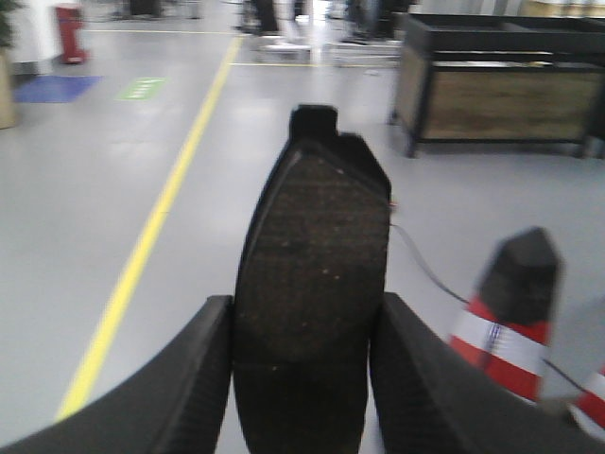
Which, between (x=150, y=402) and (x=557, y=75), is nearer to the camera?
(x=150, y=402)

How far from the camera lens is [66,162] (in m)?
2.670

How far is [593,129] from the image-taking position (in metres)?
2.881

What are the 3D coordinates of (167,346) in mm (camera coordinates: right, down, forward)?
(-25, 25, 87)

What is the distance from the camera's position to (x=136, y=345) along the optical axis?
1.494 meters

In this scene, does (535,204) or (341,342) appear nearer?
(341,342)

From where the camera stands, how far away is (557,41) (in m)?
2.619

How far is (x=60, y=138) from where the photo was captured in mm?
2975

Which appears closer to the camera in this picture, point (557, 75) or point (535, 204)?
point (535, 204)

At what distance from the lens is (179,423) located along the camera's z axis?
0.070 m

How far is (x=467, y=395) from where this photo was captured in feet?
0.241

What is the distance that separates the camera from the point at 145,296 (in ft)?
5.555

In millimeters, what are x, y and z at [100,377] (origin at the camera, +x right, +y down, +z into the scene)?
(-593, 489, 1381)

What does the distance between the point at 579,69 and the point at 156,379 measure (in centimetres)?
320.5

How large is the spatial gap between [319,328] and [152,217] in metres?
2.172

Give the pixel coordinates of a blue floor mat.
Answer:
(53,87)

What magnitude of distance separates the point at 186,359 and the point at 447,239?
83.79 inches

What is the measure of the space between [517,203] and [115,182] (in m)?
2.097
